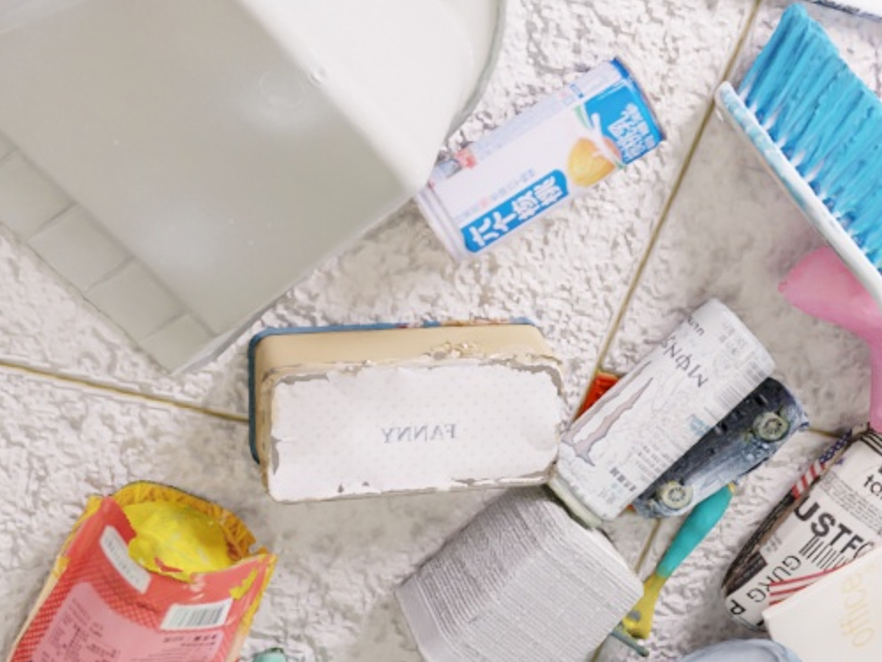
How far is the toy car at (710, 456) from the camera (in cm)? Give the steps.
Opposite edges: (648, 518), (790, 391)
True span across the view ≈ 11.6 cm
Span in the image = √((790 - 648)² + (518 - 391)²) = 191 px
Focal length ≈ 1620 px
Distance = focal length · true span / span in the image = 1620 · 11.6 / 191 = 98.4 cm
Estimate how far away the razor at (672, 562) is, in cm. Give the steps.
Opposite edges: (730, 484), (636, 650)
True span across the view ≈ 12.2 cm
Span in the image = √((730 - 636)² + (650 - 484)²) = 191 px
Distance = focal length · true span / span in the image = 1620 · 12.2 / 191 = 103.5 cm
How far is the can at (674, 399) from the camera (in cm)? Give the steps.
Opposite edges: (561, 501), (750, 329)
True span across the view ≈ 15.1 cm
Span in the image = √((750 - 561)² + (501 - 329)²) = 256 px
Distance = focal length · true span / span in the image = 1620 · 15.1 / 256 = 95.6 cm
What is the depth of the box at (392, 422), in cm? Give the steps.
Opposite edges: (249, 422), (570, 404)
True span across the view ≈ 17.9 cm
Span in the image = √((570 - 249)² + (422 - 404)²) = 322 px
Distance = focal length · true span / span in the image = 1620 · 17.9 / 322 = 90.1 cm
